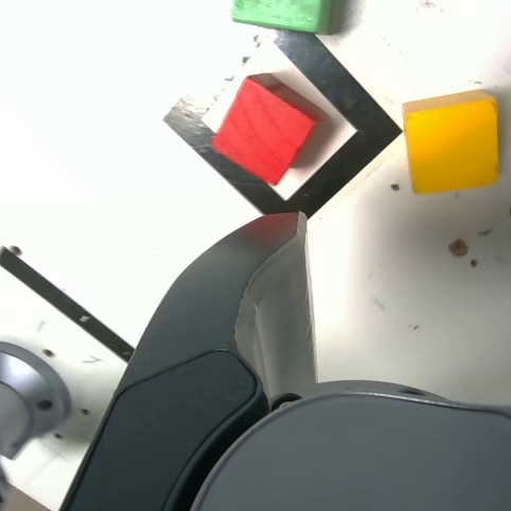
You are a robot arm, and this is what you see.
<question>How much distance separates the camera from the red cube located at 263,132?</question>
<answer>about 20.7 centimetres</answer>
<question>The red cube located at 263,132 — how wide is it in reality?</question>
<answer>about 4.0 centimetres</answer>
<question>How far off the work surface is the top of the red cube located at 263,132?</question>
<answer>about 4.0 centimetres</answer>
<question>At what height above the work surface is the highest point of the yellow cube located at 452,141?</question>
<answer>about 4.2 centimetres</answer>
